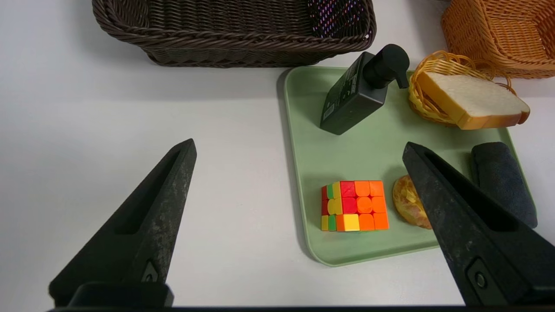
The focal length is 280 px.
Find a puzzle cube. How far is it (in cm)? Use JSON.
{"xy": [353, 198], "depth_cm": 30.7}
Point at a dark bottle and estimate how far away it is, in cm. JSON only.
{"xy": [357, 93], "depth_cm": 29.2}
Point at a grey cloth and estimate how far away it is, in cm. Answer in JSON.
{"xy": [496, 169], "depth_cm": 39.1}
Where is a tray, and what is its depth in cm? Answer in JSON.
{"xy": [357, 155], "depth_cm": 38.8}
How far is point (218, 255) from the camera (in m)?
0.311
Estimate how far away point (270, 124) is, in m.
0.372
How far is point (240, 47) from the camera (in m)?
0.282
